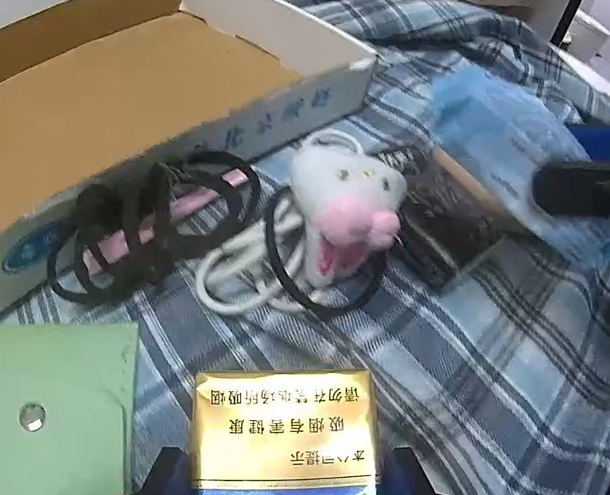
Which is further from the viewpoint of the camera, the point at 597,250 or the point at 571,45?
the point at 571,45

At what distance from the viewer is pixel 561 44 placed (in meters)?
2.278

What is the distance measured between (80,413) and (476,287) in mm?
166

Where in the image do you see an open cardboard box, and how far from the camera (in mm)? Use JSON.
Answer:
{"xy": [85, 92], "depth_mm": 237}

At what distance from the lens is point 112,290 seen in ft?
0.519

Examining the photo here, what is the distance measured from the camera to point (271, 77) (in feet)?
0.883

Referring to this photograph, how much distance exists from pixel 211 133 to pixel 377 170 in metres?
0.069

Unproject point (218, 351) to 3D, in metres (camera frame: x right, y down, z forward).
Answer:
(-0.031, 0.036, 0.152)

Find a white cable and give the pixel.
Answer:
(236,281)

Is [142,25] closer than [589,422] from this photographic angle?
No

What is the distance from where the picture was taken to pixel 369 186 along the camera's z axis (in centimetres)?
15.4

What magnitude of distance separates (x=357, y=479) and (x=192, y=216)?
127mm

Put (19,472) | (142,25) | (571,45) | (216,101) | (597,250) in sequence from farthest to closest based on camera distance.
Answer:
1. (571,45)
2. (142,25)
3. (216,101)
4. (597,250)
5. (19,472)

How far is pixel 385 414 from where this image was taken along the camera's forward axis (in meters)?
0.131

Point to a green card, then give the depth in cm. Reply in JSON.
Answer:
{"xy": [33, 440], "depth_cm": 11.7}

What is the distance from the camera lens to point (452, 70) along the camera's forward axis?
320 millimetres

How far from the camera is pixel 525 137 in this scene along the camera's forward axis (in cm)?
12.4

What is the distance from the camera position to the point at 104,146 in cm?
21.0

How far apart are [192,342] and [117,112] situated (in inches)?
5.88

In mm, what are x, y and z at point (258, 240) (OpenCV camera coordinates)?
(-17, -3, 168)
